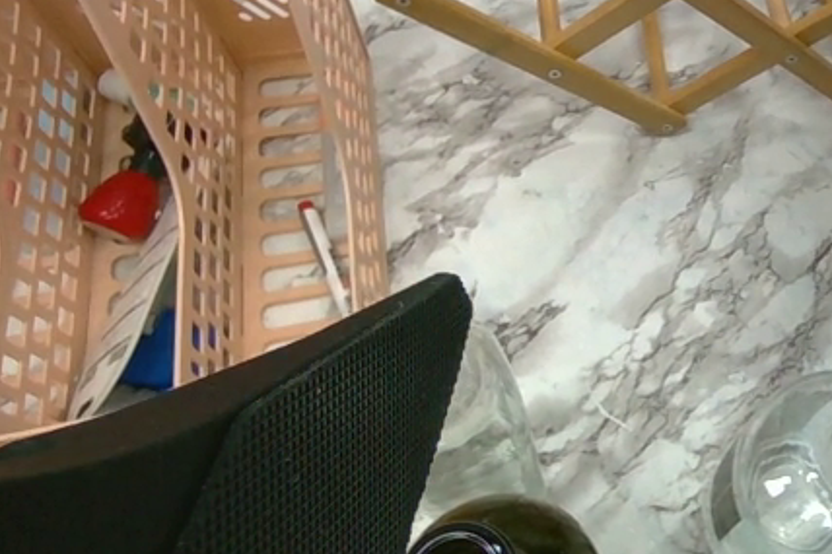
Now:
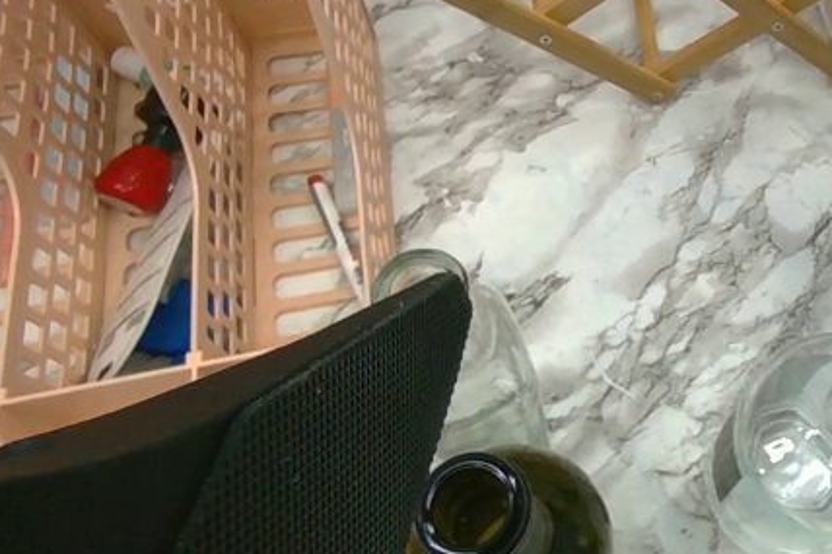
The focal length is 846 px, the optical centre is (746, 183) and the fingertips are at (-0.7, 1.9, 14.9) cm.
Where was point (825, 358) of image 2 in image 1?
[827, 395]
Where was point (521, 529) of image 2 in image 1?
out of view
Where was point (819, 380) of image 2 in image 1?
[821, 418]
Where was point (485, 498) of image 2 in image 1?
out of view
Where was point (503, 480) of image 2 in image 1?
[488, 550]
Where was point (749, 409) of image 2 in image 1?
[748, 446]
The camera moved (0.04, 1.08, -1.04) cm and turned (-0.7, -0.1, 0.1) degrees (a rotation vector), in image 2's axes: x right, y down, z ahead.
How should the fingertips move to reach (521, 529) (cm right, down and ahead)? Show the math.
In image 1: out of view, so can't triangulate
Estimated depth: about 20.8 cm
Right of the camera = (x - centre x) * depth / focal length = (521 - 746) * 20.8 / 846 = -5.5 cm
Down from the camera = (y - centre y) * depth / focal length = (529 - 183) * 20.8 / 846 = 8.5 cm
Offset = (right, down, depth) - fingertips = (-5.5, 8.5, 20.8) - (-0.7, 1.9, 14.9) = (-4.8, 6.6, 5.9) cm
Between the fingers? no
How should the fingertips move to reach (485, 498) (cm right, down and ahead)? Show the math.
In image 1: out of view, so can't triangulate
Estimated depth: about 21.1 cm
Right of the camera = (x - centre x) * depth / focal length = (485 - 746) * 21.1 / 846 = -6.5 cm
Down from the camera = (y - centre y) * depth / focal length = (498 - 183) * 21.1 / 846 = 7.9 cm
Offset = (right, down, depth) - fingertips = (-6.5, 7.9, 21.1) - (-0.7, 1.9, 14.9) = (-5.8, 6.0, 6.2) cm
Between the fingers? no
